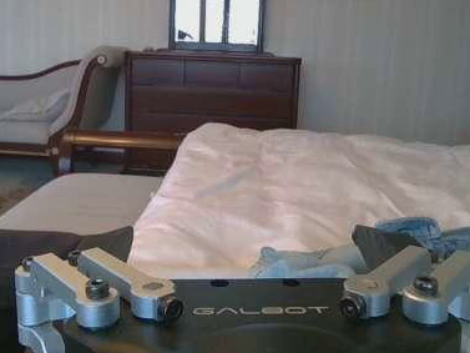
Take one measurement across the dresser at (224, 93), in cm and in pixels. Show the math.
Actual size ≈ 113.2 cm
Edges: (126, 90), (297, 96)
Apparent size = sqrt((297 - 126)^2 + (96 - 90)^2) = 171 px
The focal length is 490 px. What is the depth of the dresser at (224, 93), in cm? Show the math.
Distance from the camera = focal length * actual size / apparent size = 490 * 113.2 / 171 = 324.4 cm
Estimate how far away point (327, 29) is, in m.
3.661
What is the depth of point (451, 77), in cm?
368.4
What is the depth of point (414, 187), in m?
1.080
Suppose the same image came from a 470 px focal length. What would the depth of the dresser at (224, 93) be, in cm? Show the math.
Distance from the camera = focal length * actual size / apparent size = 470 * 113.2 / 171 = 311.1 cm
